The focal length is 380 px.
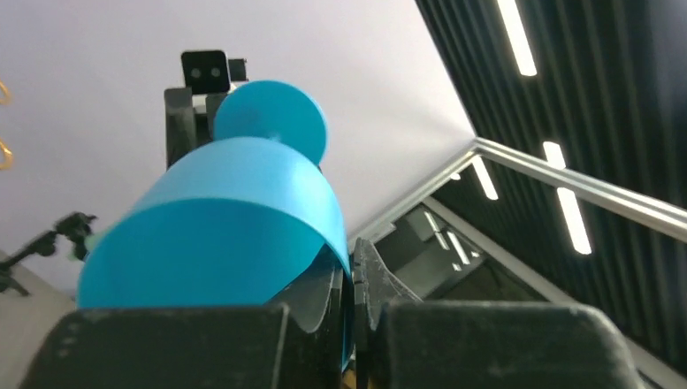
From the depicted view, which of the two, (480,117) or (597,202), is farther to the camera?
(480,117)

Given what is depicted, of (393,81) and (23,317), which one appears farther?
(393,81)

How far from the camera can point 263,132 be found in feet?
0.792

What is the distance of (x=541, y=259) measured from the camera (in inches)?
144.77

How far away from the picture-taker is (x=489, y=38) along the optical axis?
2515mm

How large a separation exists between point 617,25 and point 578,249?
1823 millimetres

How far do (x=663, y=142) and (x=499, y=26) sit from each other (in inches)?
45.32

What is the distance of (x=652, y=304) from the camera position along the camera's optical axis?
101.61 inches

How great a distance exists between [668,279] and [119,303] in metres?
3.096

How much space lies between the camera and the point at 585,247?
2.849 metres

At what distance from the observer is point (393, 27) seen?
2.660 feet

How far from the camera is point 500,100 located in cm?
280.1

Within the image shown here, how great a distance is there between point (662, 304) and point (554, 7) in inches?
82.63

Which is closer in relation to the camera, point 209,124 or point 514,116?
point 209,124

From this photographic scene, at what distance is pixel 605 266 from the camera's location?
282.6 centimetres

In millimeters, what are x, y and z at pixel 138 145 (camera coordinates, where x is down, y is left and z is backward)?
(-94, 391, -736)

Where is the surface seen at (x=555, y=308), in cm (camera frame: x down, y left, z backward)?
(1.0, -1.9, -3.4)

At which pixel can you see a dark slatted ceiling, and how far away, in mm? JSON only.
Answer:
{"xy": [599, 113], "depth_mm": 2081}
